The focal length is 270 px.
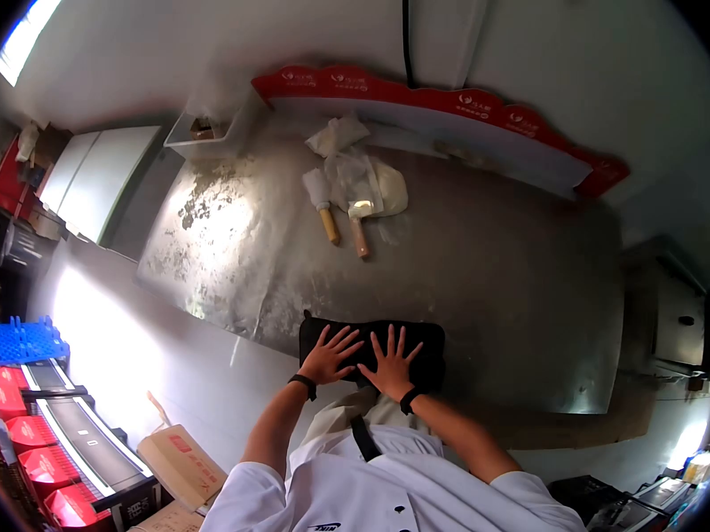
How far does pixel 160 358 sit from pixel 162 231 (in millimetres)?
1069

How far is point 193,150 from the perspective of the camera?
2.763ft

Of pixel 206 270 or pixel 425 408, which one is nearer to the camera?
pixel 425 408

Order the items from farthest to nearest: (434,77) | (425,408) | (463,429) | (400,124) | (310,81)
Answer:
(400,124) → (310,81) → (434,77) → (425,408) → (463,429)

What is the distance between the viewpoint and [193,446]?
1184 mm

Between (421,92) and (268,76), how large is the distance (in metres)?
0.51

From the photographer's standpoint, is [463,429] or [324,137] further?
[324,137]

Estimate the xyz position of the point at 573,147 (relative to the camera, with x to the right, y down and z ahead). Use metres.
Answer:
(0.709, -0.390, 0.606)

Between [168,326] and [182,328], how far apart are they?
7.73 inches

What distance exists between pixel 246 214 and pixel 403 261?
497mm

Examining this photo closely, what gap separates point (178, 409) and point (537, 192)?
243.9cm

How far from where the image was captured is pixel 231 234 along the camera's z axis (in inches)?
30.19

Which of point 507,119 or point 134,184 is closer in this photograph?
point 507,119

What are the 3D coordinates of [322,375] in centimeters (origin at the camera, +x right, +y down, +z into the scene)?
(-7.5, 24.9, 58.5)

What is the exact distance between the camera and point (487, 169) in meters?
0.77

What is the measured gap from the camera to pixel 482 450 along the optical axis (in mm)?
320

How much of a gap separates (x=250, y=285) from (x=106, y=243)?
2.810 ft

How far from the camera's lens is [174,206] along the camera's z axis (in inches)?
31.87

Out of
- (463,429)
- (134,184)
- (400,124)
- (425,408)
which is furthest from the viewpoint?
(134,184)

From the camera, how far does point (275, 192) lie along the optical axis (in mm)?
789

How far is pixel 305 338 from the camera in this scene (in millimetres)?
673

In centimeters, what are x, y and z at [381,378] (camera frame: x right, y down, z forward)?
(6.3, 26.6, 60.2)

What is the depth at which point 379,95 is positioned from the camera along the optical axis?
2.294 ft
